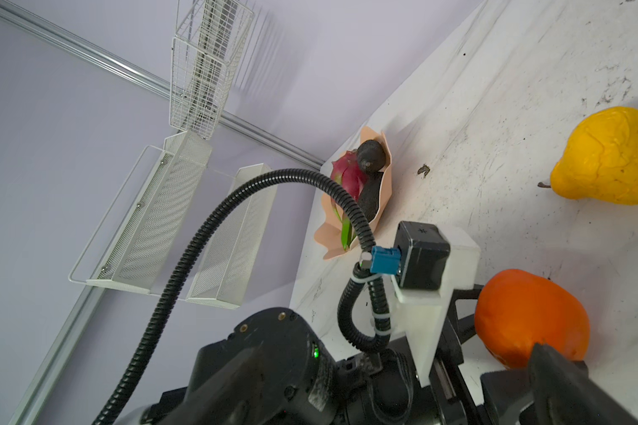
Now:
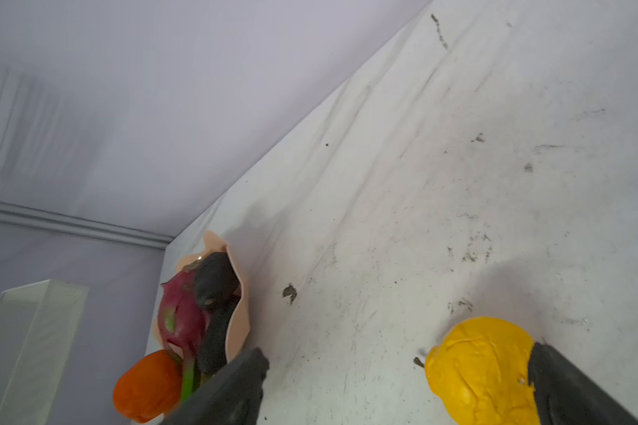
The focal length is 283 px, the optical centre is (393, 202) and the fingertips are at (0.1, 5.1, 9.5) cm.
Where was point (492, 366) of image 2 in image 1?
[622, 125]
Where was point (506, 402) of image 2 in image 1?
[632, 151]
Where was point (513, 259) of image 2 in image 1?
out of view
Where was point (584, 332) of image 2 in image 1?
out of view
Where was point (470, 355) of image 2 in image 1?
[601, 121]
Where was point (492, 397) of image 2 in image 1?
[618, 144]
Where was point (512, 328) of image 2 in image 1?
out of view
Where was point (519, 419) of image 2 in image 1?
out of view
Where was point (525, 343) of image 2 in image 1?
out of view
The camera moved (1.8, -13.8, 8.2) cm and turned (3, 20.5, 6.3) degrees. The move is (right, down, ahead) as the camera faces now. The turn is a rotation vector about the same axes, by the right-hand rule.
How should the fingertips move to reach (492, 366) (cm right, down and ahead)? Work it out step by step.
In image 1: (622, 125)
Lens distortion: small, but non-square pixels can throw off triangulation
Depth by eye ≈ 16.1 cm
Right of the camera ≈ 5.7 cm
Down from the camera ≈ 8.7 cm
Offset = (right, down, depth) − fingertips = (5.7, 8.7, 16.1) − (0.1, 5.1, 9.5) = (5.6, 3.6, 6.6) cm
Between the fingers? no
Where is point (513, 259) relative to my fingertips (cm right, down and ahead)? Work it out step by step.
In image 1: out of view, so can't triangulate
Depth by eye ≈ 23.0 cm
Right of the camera ≈ 9.8 cm
Down from the camera ≈ 4.3 cm
Offset = (right, down, depth) − fingertips = (9.8, 4.3, 23.0) − (0.1, 5.1, 9.5) = (9.7, -0.8, 13.5) cm
Between the fingers? no
